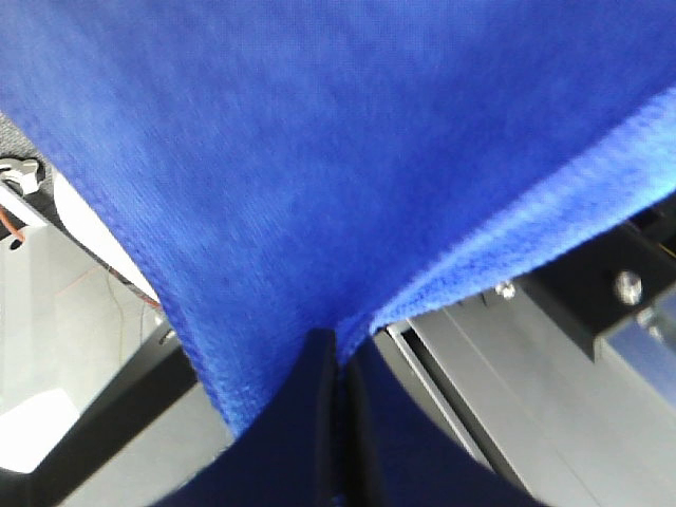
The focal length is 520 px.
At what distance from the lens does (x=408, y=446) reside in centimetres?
7.3

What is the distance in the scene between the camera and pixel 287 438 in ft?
0.245

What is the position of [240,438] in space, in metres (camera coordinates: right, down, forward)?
(-0.014, 0.030, 0.075)

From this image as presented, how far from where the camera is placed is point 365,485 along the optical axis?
0.212 feet

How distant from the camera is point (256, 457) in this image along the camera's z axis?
0.228 feet

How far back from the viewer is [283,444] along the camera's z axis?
7.3 centimetres

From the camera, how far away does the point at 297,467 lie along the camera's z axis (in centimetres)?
6.7

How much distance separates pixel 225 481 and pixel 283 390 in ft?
0.086

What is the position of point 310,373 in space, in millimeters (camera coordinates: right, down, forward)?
(-5, 26, 94)

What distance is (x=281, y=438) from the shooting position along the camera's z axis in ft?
0.245

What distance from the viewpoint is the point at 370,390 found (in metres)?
0.089
